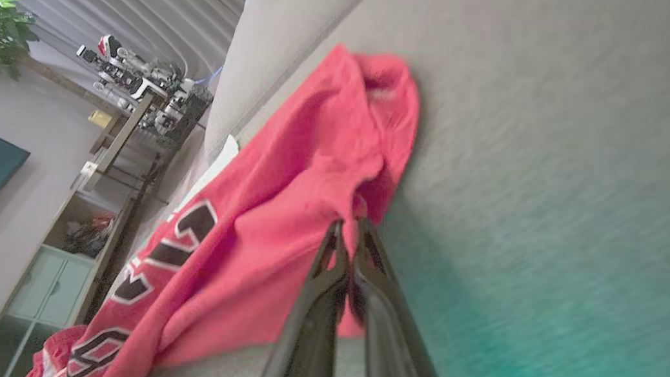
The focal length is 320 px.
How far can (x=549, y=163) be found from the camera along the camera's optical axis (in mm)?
117

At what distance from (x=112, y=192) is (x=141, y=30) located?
1643 millimetres

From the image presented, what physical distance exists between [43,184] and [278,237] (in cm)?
293.8

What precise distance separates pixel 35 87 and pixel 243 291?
352.9 centimetres

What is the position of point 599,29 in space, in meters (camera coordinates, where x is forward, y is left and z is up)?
(0.125, -0.112, 0.067)

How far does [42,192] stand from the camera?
7.328 ft

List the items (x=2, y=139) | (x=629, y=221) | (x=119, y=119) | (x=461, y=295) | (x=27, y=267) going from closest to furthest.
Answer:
(x=629, y=221), (x=461, y=295), (x=27, y=267), (x=2, y=139), (x=119, y=119)

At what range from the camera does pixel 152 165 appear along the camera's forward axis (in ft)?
9.517

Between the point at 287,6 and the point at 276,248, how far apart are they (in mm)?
691

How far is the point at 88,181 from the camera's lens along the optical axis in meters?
1.945

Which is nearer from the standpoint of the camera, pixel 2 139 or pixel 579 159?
pixel 579 159

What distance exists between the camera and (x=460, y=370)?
0.362 ft

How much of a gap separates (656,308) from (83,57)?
9.967 ft

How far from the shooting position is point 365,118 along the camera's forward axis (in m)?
0.160

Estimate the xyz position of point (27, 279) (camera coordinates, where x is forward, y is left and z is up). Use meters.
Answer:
(1.779, 1.696, -0.505)

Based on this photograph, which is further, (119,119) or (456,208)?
(119,119)

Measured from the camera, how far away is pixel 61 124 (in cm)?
258.9

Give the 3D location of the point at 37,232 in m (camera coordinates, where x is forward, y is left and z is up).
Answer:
(2.099, 1.933, -0.289)

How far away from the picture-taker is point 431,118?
169 mm

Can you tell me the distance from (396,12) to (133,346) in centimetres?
30.1

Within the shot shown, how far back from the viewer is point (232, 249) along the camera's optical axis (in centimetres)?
17.3

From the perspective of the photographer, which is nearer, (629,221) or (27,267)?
(629,221)

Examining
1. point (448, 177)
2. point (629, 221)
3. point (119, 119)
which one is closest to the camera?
point (629, 221)
